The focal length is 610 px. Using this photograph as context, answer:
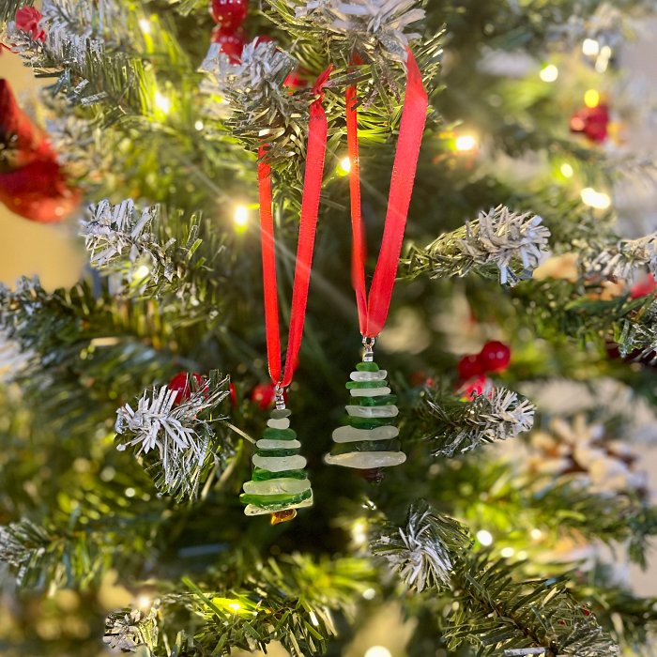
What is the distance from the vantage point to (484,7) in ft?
1.62

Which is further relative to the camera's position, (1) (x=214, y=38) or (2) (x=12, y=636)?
(2) (x=12, y=636)

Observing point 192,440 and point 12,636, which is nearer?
point 192,440

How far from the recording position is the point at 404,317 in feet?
2.20

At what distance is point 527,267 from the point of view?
0.27 m

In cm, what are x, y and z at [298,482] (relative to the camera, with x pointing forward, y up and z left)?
(31, -8, 2)

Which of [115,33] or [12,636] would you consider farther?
[12,636]

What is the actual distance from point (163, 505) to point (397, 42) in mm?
331

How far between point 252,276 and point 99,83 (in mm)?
174

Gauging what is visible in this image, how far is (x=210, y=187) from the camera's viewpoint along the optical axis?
1.41 ft

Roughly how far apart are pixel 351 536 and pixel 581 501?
0.18 meters

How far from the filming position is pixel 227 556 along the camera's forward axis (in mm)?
432

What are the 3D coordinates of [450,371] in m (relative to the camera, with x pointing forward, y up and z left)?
(0.51, -0.04, -0.10)

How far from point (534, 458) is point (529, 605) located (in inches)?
10.3

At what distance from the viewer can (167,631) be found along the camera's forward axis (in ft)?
1.16

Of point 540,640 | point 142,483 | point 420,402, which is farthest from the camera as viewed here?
point 142,483

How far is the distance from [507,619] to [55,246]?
0.75 metres

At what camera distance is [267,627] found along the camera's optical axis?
1.06ft

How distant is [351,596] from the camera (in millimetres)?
421

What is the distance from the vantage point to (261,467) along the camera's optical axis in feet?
1.01

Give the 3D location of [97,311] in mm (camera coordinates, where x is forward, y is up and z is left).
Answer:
(423, 12, 161)

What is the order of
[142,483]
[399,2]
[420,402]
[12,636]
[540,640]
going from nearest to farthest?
[399,2], [540,640], [420,402], [142,483], [12,636]

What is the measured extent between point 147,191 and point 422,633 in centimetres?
40
